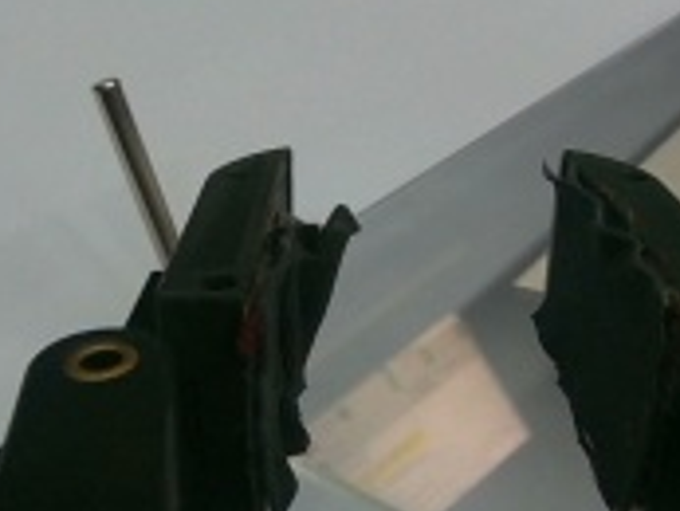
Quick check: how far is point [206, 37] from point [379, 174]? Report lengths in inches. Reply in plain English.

Straight line: 3.3 in.

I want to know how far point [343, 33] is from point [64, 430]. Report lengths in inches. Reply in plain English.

It comes to 10.3 in.

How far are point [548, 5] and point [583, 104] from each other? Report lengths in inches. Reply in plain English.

~2.5 in

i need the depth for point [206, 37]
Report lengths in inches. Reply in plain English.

Point [206, 37] sits about 11.5 in away.

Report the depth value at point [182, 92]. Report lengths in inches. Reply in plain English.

Point [182, 92] sits about 10.7 in away.

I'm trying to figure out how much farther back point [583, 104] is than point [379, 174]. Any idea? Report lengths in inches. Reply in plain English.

Estimated 1.6 in.

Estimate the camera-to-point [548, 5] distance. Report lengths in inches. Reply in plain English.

It's roughly 13.5 in from the lens.

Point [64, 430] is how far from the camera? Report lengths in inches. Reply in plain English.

The depth is 2.5 in.

